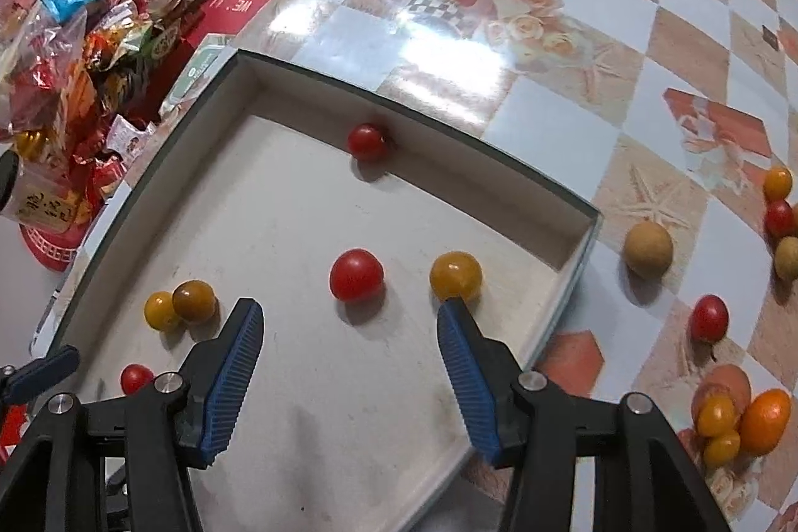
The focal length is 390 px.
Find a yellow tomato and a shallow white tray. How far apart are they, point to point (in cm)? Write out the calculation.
Yellow tomato: pixel (457, 274), depth ≈ 15.2 cm
Shallow white tray: pixel (326, 441), depth ≈ 15.7 cm
Difference in the image plane ≈ 9.8 cm
Depth difference = 15.7 − 15.2 = 0.5 cm
Total distance = √(difference in the image plane² + depth difference²) = √(9.8² + 0.5²) = 9.8 cm
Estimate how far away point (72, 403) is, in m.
0.062
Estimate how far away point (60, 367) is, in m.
0.163
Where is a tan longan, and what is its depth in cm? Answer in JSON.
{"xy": [649, 246], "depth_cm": 13.1}
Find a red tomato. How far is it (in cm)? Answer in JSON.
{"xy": [355, 274], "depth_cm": 16.1}
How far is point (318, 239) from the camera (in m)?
0.193
